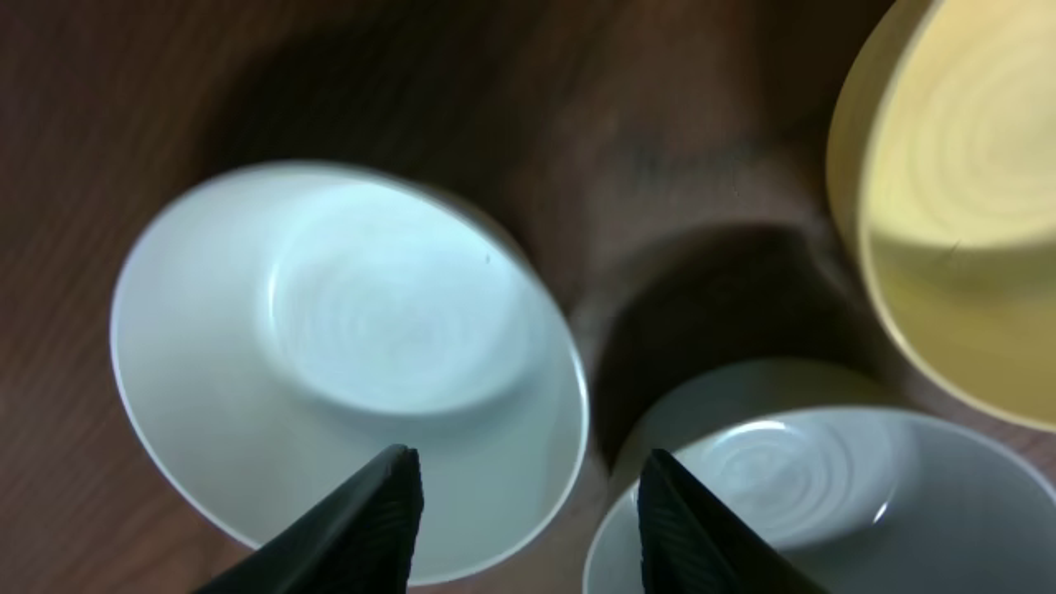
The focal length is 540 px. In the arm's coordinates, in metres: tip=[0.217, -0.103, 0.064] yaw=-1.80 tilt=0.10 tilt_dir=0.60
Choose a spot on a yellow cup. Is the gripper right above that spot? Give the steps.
Yellow cup: at (944, 121)
Going straight down, the gripper lands at: (543, 321)
Offset right in the image ~ 0.100 m
Offset up in the image ~ 0.060 m
Image right, in the arm's axes = (cos(yaw), sin(yaw)) = (cos(-1.80), sin(-1.80)) = (-0.227, -0.974)
Image up, in the arm's axes = (-sin(yaw), cos(yaw)) = (0.974, -0.227)
Move = offset right * image right + offset up * image up = 0.100 * (-0.227, -0.974) + 0.060 * (0.974, -0.227) = (0.036, -0.111) m
Target = tip + move = (0.217, -0.103) + (0.036, -0.111) = (0.253, -0.214) m
Length of the move = sqrt(0.036**2 + (-0.111)**2) = 0.117 m
Lined up (within 0.02 m)? 0.117 >= 0.02, so no
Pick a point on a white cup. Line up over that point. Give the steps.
White cup: at (339, 327)
Going straight down, the gripper lands at: (543, 321)
Offset right in the image ~ -0.067 m
Offset up in the image ~ -0.006 m
Image right, in the arm's axes = (cos(yaw), sin(yaw)) = (cos(-1.80), sin(-1.80)) = (-0.227, -0.974)
Image up, in the arm's axes = (-sin(yaw), cos(yaw)) = (0.974, -0.227)
Move = offset right * image right + offset up * image up = -0.067 * (-0.227, -0.974) + (-0.006) * (0.974, -0.227) = (0.009, 0.067) m
Target = tip + move = (0.217, -0.103) + (0.009, 0.067) = (0.226, -0.036) m
Length of the move = sqrt(0.009**2 + 0.067**2) = 0.068 m
Already lined up (within 0.02 m)? 0.068 >= 0.02, so no
